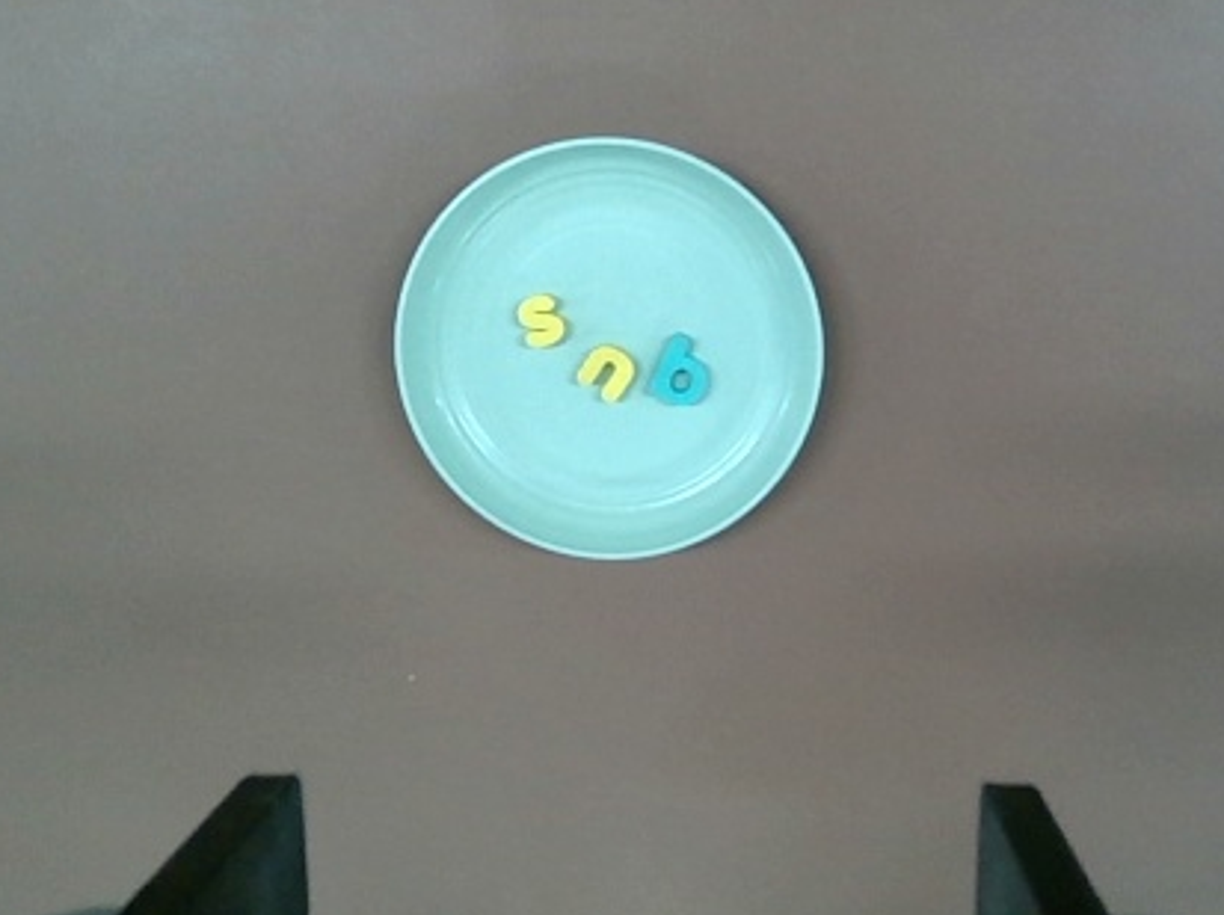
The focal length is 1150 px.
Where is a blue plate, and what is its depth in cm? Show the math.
Pixel: (650, 247)
Edge pixels: (395, 349), (822, 349)
Size in the image = 822 − 395 = 427 px
True size ≈ 20.0 cm
Depth = focal length × true size ÷ size in the image = 1150 × 20.0 ÷ 427 = 53.9 cm
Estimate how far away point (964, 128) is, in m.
0.537
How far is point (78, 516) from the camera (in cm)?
58.0
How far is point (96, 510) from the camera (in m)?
0.579
